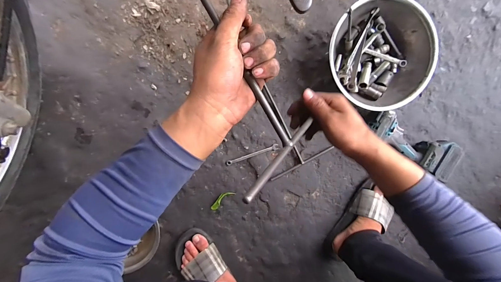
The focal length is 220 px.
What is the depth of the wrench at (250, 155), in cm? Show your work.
Edge pixels: (226, 165), (279, 145)
True size across the view ≈ 15.3 cm
Size in pixels = sqrt((279 - 226)^2 + (165 - 145)^2) = 57 px
Distance from the camera = focal length * true size / size in pixels = 220 * 15.3 / 57 = 59.1 cm
